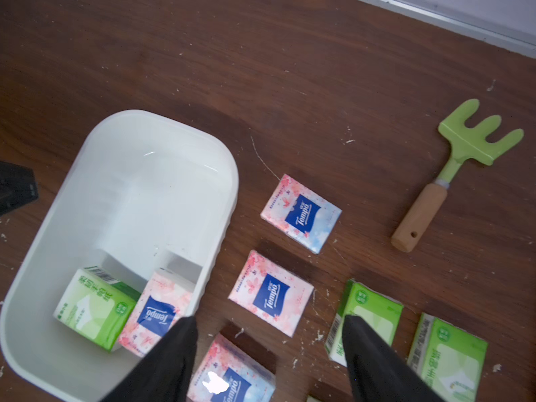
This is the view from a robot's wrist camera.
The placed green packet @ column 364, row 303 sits 22.7 cm from the camera.
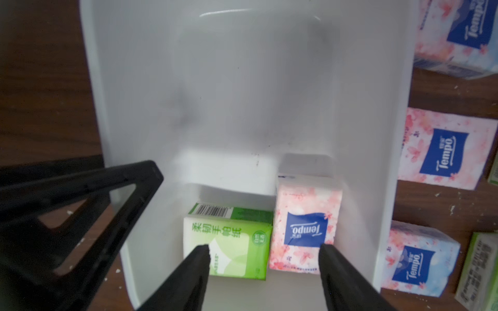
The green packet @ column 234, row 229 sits 14.3 cm from the camera.
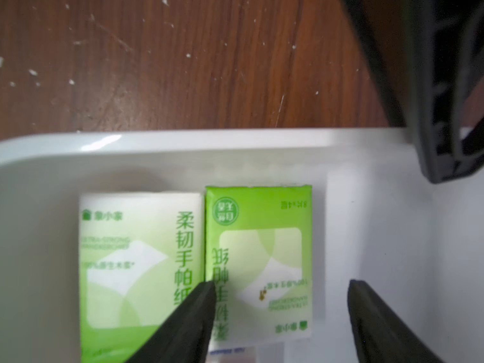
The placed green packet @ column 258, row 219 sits 9.5 cm from the camera.
